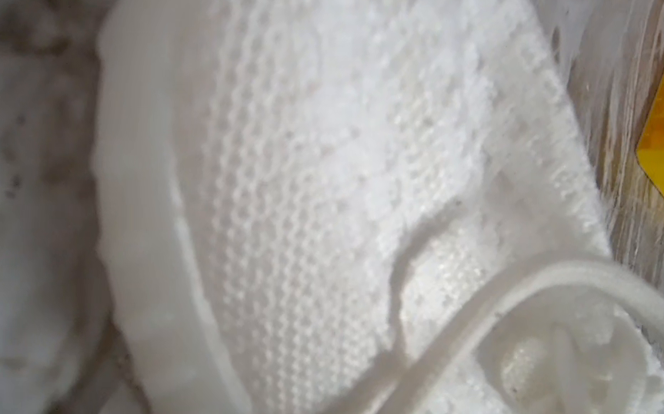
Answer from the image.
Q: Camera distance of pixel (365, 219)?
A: 6.7 cm
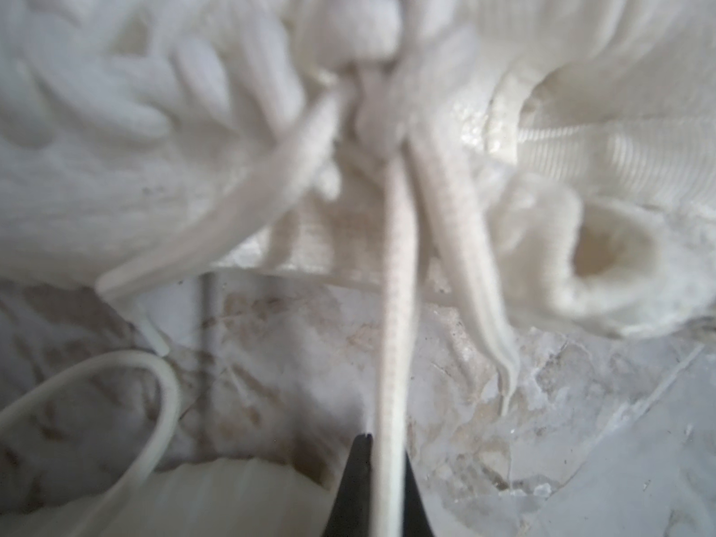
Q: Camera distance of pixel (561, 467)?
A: 11.9 cm
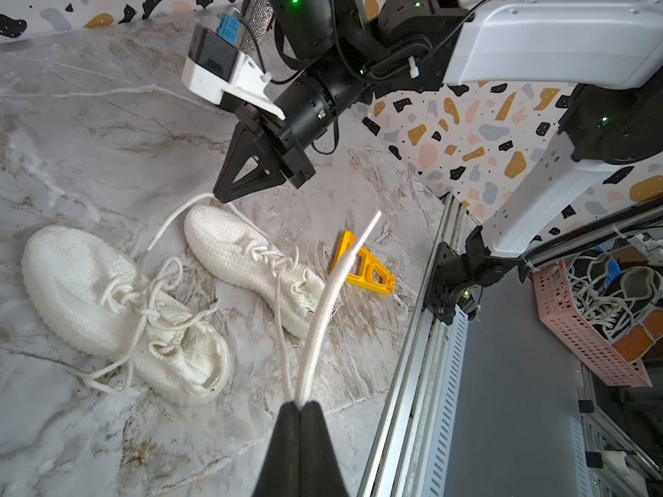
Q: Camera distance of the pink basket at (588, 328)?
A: 75.3 cm
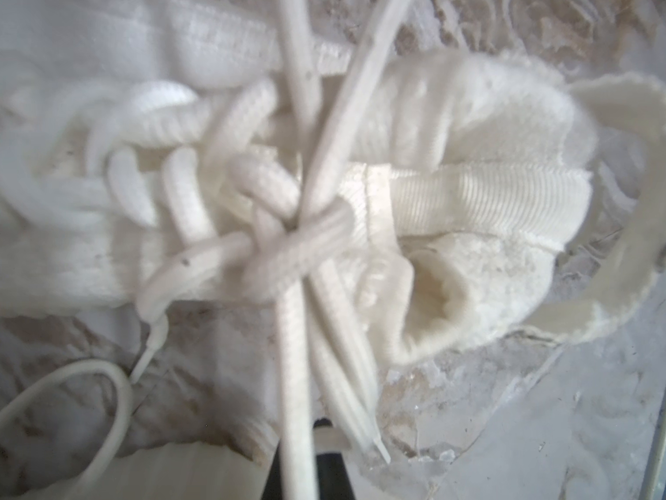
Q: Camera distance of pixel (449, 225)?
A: 7.2 cm
